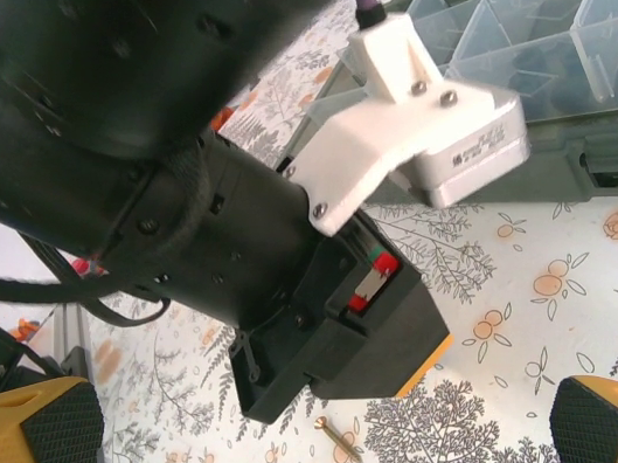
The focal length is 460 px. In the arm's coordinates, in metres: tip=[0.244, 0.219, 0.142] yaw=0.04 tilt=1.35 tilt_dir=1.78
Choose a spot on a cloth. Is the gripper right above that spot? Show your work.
Cloth: at (604, 303)
Where the gripper would land: below the picture
Gap right in the picture ≈ 0.052 m
Gap up in the picture ≈ 0.077 m
Picture right, in the arm's axes = (cos(yaw), sin(yaw)) = (cos(0.04), sin(0.04)) = (0.999, 0.040)
Picture up, in the arm's axes = (-sin(yaw), cos(yaw)) = (-0.040, 0.999)
Move = gap right × picture right + gap up × picture up = 0.052 × (0.999, 0.040) + 0.077 × (-0.040, 0.999) = (0.049, 0.079) m
Target = tip + move = (0.244, 0.219) + (0.049, 0.079) = (0.293, 0.298) m
Length of the move = √(0.049² + 0.079²) = 0.093 m
Lined up (within 0.02 m)? 0.093 ≥ 0.02, so no
